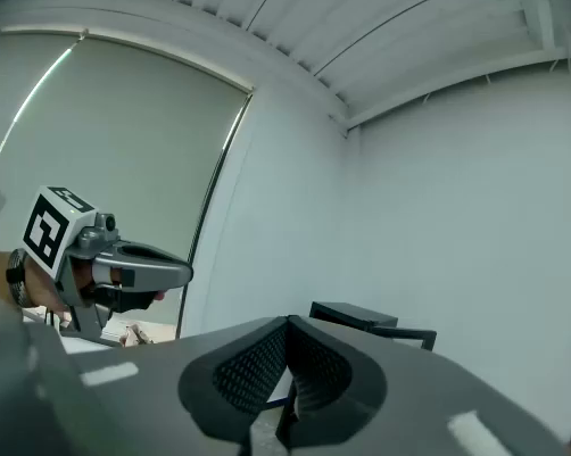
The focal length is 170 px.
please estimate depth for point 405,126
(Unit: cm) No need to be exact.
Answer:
115
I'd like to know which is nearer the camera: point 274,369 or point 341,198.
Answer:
point 274,369
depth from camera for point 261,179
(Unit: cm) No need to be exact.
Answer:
109
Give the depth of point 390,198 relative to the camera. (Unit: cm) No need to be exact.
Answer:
115
